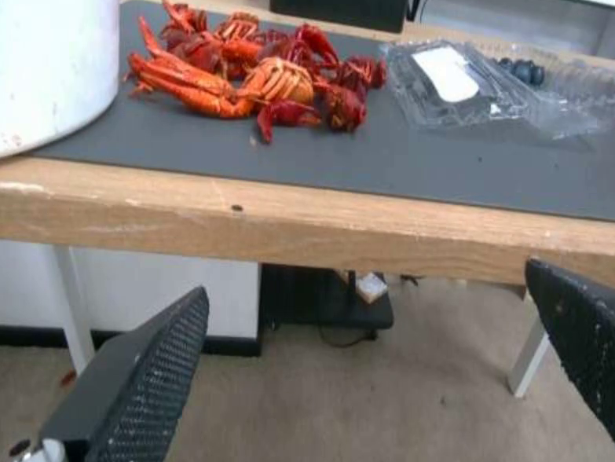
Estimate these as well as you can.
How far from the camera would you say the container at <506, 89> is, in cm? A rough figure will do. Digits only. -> 34
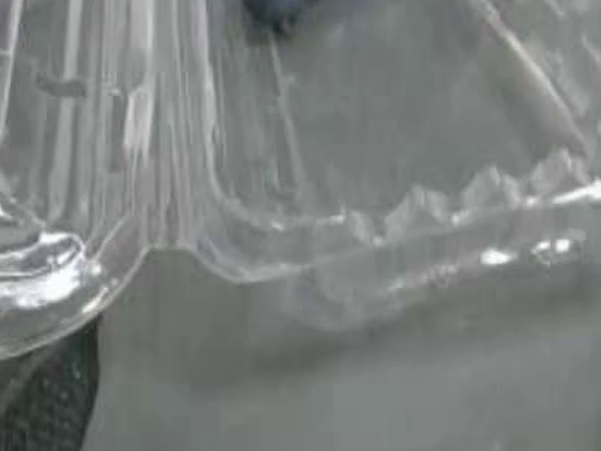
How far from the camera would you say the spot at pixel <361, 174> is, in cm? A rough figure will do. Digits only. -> 16
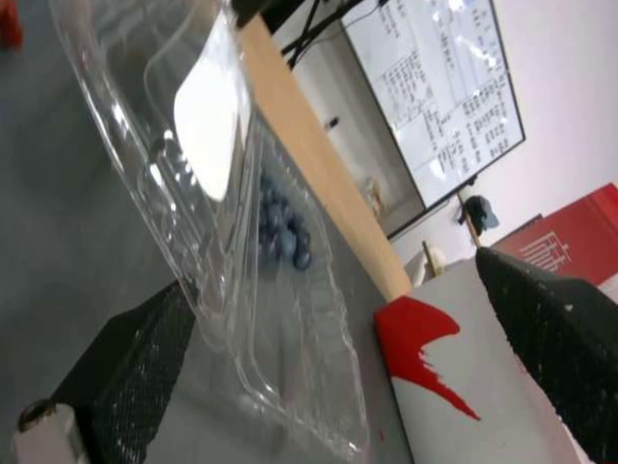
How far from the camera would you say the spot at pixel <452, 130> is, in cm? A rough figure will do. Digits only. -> 274
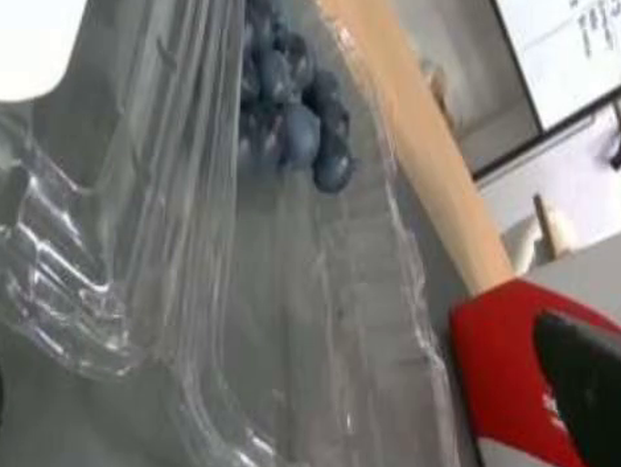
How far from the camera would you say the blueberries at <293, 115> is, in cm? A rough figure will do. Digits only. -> 23
